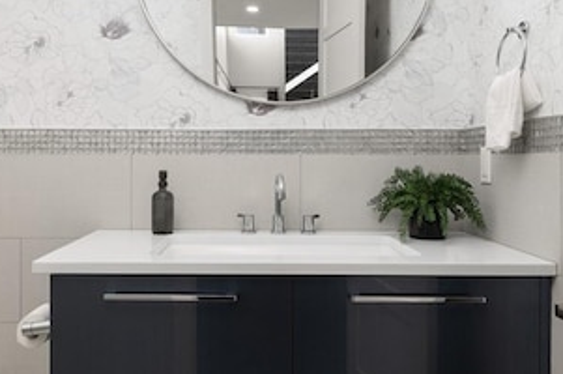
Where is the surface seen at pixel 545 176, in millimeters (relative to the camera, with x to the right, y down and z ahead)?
(625, -26, 1532)

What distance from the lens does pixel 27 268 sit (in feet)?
6.49

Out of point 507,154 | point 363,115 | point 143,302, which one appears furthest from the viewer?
point 363,115

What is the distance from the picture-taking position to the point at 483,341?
4.79 ft

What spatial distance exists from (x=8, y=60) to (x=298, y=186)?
103cm

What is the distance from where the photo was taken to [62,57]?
1.98m

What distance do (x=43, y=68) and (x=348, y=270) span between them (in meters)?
1.22

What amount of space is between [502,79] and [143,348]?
3.63 ft

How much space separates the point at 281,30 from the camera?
2.00 meters

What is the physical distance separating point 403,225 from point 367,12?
692 millimetres

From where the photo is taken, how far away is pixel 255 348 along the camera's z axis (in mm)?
1440

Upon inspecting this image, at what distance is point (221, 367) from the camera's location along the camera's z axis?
1.43m

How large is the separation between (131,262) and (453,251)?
0.82m

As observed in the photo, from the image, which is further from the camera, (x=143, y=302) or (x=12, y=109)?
(x=12, y=109)

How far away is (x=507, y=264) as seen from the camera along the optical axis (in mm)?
1449

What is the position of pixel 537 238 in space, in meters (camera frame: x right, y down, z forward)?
(0.62, 0.12, 1.56)

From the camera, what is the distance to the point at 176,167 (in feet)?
6.61

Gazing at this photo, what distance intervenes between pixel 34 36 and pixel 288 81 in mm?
844

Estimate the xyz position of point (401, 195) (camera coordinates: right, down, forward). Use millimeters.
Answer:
(348, 23, 1863)

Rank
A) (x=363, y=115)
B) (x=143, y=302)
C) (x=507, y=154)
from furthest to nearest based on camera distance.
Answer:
1. (x=363, y=115)
2. (x=507, y=154)
3. (x=143, y=302)

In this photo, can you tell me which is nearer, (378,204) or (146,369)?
(146,369)

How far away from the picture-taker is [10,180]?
1975 millimetres

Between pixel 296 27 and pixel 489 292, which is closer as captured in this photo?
pixel 489 292
